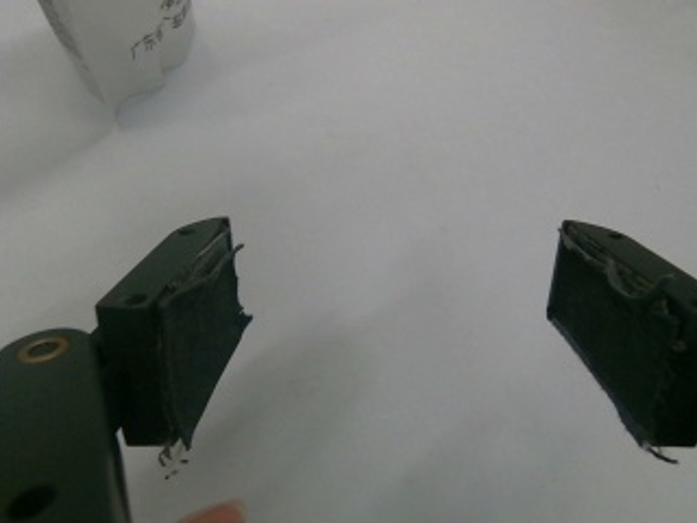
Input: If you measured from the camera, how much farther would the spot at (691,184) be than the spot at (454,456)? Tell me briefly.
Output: 6.9 cm.
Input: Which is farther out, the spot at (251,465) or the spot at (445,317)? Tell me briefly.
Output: The spot at (445,317) is further away.
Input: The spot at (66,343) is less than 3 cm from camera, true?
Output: no
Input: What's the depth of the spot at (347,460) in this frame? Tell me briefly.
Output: Somewhere near 12.4 cm.
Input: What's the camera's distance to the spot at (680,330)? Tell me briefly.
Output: It's roughly 7.0 cm from the lens.
